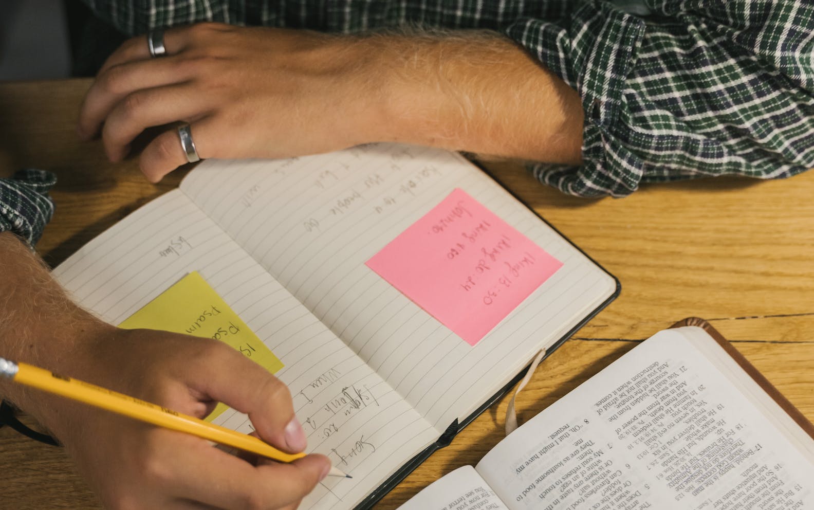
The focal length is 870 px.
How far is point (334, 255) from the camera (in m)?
0.483
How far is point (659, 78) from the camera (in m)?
0.493
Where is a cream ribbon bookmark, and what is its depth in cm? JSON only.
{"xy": [520, 387], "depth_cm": 44.6}
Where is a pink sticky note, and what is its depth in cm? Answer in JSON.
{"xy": [465, 266], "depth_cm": 48.2}
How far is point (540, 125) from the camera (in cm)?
50.8
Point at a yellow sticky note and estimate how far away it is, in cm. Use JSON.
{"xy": [202, 322], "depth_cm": 45.9}
